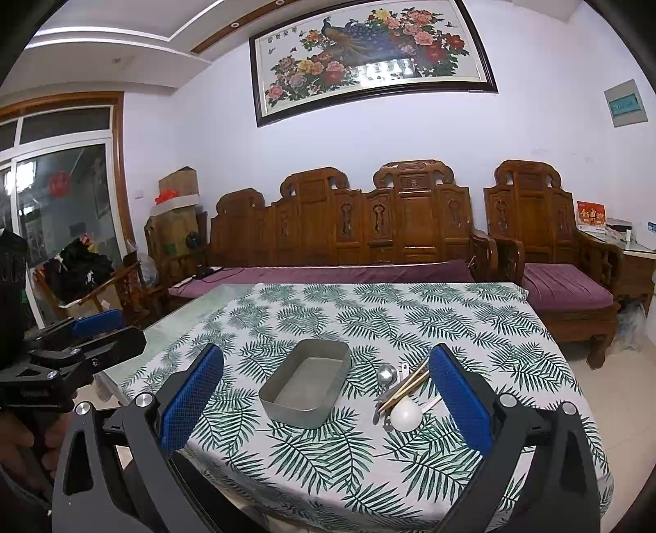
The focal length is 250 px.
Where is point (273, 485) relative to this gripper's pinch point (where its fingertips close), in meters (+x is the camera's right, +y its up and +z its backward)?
(-0.081, -0.279, -0.150)

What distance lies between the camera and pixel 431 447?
301 millimetres

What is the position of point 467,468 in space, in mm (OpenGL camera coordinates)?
(205, -278, -244)

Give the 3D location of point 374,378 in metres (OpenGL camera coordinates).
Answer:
(0.099, -0.211, -0.489)

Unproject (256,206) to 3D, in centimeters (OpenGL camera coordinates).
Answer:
(-56.3, 56.6, -193.8)

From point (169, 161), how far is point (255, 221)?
1373 millimetres

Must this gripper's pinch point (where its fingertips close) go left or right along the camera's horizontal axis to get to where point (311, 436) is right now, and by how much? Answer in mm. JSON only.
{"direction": "left", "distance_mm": 27}

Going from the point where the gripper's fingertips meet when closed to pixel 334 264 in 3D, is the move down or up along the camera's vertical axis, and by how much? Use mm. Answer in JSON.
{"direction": "up", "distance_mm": 122}

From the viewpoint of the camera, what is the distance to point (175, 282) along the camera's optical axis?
1804 mm

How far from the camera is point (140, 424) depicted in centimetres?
5.5

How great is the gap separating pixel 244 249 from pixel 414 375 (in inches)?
72.30

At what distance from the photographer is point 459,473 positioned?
0.24 m

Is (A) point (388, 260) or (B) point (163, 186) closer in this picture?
(A) point (388, 260)

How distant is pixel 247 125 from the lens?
1.78 metres

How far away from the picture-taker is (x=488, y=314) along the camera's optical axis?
625 mm

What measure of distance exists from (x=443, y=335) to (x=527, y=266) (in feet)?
3.45

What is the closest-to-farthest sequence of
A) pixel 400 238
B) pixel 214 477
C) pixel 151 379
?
1. pixel 214 477
2. pixel 151 379
3. pixel 400 238

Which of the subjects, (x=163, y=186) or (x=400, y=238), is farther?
(x=163, y=186)

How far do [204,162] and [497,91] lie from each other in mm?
2543

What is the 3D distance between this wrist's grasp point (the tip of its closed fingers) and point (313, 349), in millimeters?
469

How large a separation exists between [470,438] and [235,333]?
30.27 inches

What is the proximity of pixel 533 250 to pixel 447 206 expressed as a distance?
0.65 meters

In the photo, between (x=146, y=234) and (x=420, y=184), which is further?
(x=146, y=234)

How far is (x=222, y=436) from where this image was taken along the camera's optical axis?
0.37 metres

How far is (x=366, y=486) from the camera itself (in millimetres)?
260

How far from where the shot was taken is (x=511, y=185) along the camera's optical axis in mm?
1199

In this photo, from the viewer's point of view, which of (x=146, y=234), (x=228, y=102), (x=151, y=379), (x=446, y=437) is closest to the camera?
(x=446, y=437)
